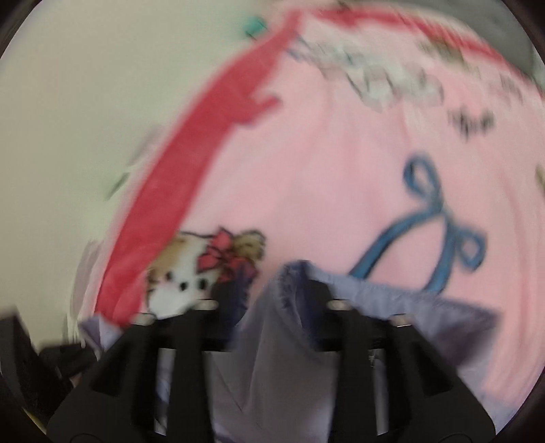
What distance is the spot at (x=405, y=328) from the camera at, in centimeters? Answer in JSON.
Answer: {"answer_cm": 6}
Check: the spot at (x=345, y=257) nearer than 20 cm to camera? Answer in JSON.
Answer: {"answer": true}
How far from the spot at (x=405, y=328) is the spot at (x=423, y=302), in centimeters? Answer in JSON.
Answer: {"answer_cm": 8}
